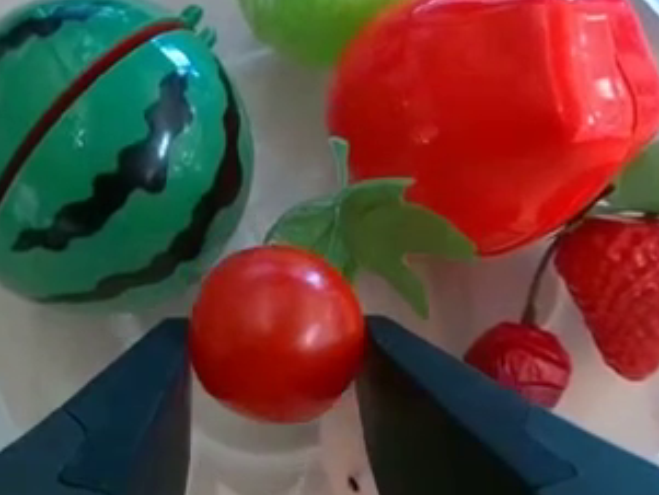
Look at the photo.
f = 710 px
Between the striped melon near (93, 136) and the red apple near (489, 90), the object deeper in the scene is the red apple.
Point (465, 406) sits 78 mm from the camera.
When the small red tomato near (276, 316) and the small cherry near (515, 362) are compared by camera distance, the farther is the small cherry.
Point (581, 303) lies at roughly 158 mm from the camera.
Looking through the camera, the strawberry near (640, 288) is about 151 mm away.
